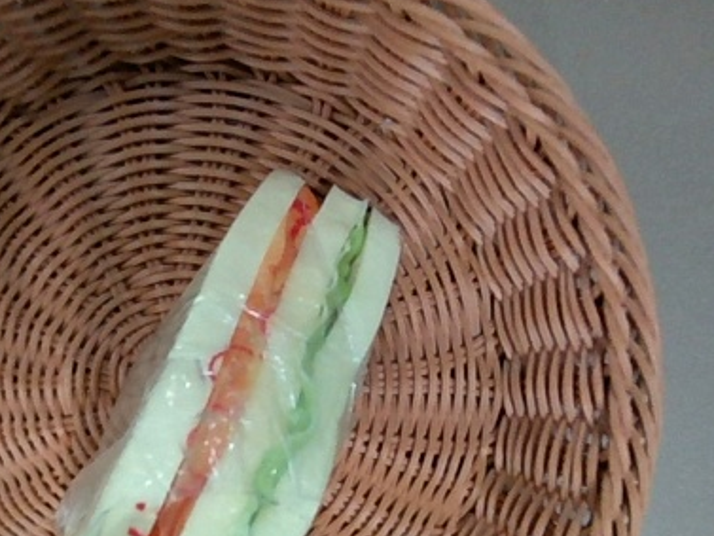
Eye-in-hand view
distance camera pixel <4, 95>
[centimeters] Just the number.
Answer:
23.2
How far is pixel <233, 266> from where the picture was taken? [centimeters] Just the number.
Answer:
20.6
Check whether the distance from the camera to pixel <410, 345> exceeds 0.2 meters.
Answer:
yes
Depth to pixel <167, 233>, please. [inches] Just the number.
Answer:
9.8
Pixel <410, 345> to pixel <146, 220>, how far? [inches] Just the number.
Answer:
3.9
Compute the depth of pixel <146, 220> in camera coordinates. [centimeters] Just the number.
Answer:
24.9
